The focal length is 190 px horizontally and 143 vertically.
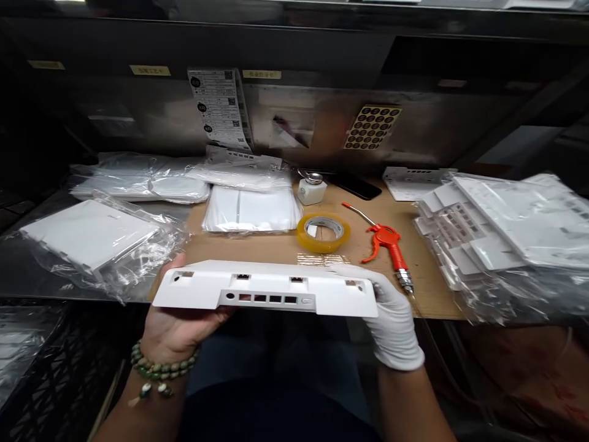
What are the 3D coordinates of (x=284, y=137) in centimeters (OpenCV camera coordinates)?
(-2.5, -28.9, 50.2)

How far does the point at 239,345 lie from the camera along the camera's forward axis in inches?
18.14

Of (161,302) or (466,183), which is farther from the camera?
(466,183)

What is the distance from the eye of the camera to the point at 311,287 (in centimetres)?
21.4

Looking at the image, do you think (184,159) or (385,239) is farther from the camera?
(184,159)

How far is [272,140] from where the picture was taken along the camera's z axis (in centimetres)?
51.6

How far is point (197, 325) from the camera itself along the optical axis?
0.636ft

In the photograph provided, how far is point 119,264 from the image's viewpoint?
332mm

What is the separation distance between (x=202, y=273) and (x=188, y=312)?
0.054 metres

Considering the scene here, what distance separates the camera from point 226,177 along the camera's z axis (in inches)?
19.59

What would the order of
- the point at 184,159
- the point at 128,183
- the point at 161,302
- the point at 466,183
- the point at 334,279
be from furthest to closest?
the point at 184,159 → the point at 128,183 → the point at 466,183 → the point at 334,279 → the point at 161,302

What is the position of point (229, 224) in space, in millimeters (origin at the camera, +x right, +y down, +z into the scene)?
(-146, 11, 420)

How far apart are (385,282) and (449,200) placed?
296 millimetres

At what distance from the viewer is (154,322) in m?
0.183

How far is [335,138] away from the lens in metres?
0.558

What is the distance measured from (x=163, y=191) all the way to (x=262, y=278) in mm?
409

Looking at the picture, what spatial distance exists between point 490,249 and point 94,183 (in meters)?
0.812

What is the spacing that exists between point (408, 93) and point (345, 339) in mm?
724

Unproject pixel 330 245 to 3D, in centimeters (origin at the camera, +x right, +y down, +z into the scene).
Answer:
(7.7, 7.0, 41.7)

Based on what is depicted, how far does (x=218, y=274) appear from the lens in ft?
0.676

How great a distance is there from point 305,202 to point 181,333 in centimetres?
41.6

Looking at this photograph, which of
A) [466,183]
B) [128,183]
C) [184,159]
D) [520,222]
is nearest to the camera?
[520,222]
